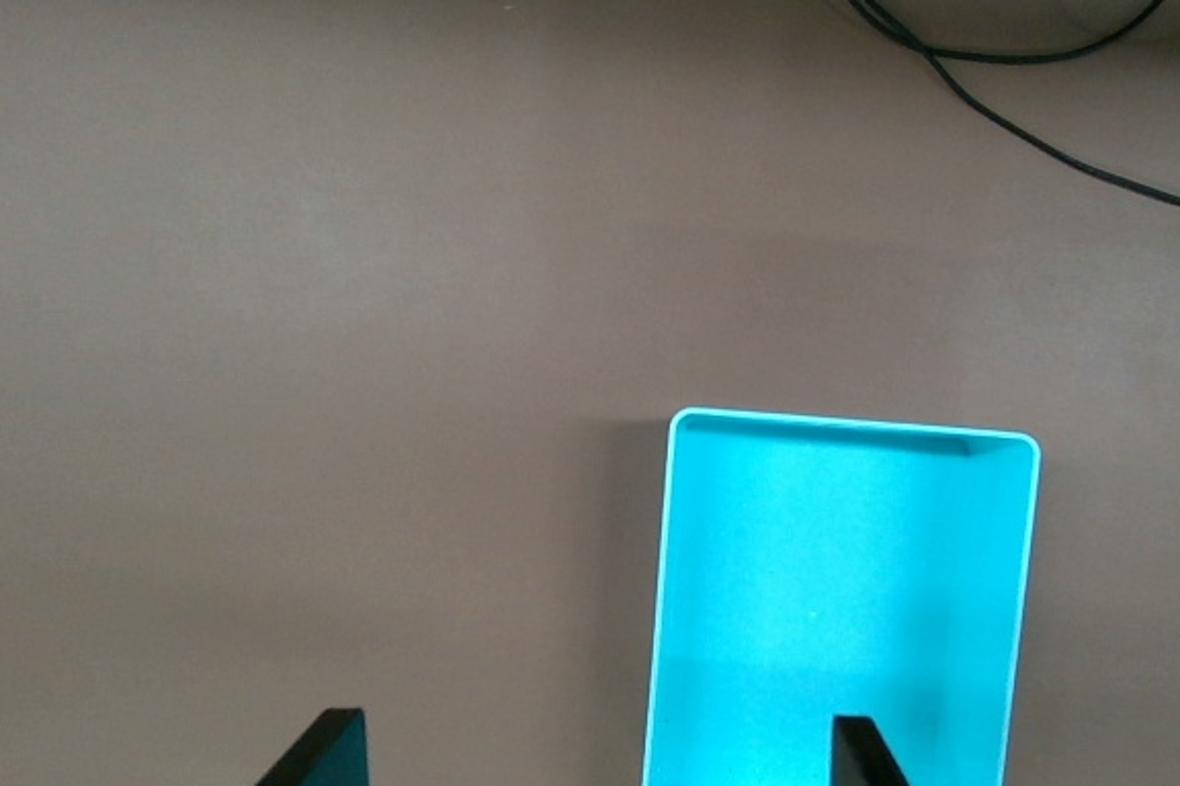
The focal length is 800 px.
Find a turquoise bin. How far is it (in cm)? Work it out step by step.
Pixel: (843, 576)
Endpoints: (655, 638), (1014, 667)
Apparent size = √((1014 - 655)² + (667 - 638)²) = 360 px
True size ≈ 26.0 cm
Depth = focal length × true size / apparent size = 800 × 26.0 / 360 = 57.8 cm
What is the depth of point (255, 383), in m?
0.620
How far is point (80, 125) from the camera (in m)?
0.609
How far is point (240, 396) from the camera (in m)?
0.622
